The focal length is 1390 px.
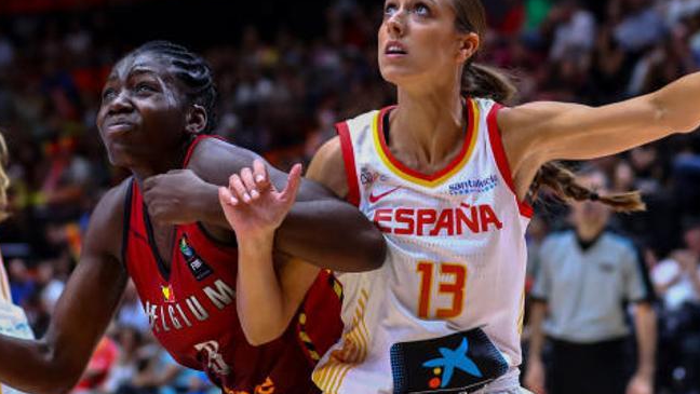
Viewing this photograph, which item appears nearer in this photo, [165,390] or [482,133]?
[482,133]

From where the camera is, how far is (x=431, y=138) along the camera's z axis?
137 inches

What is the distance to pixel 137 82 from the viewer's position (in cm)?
350

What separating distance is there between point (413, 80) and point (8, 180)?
5.99ft

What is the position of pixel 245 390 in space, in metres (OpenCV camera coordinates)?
(-0.27, 0.50, 3.59)

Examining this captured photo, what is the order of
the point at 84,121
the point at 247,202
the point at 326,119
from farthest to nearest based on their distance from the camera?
the point at 84,121, the point at 326,119, the point at 247,202

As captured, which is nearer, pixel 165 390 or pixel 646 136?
pixel 646 136

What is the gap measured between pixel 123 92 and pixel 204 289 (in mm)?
537

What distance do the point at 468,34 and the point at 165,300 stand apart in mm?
1026

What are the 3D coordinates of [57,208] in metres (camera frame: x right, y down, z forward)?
(-3.03, 0.12, 14.40)

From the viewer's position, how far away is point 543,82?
12.5 m

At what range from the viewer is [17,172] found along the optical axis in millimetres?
15786

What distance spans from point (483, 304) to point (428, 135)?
46 cm

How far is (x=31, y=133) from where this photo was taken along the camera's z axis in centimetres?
1689

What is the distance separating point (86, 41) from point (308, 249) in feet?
51.8

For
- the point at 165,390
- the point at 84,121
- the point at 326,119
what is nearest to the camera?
the point at 165,390

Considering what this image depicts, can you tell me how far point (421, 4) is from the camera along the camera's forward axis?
349 cm

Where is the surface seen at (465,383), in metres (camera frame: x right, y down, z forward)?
(0.27, 0.45, 3.30)

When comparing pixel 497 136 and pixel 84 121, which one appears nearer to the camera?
pixel 497 136

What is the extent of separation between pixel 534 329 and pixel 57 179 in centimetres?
882

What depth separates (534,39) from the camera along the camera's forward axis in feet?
45.2

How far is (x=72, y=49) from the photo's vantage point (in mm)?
18378

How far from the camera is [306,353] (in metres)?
3.62
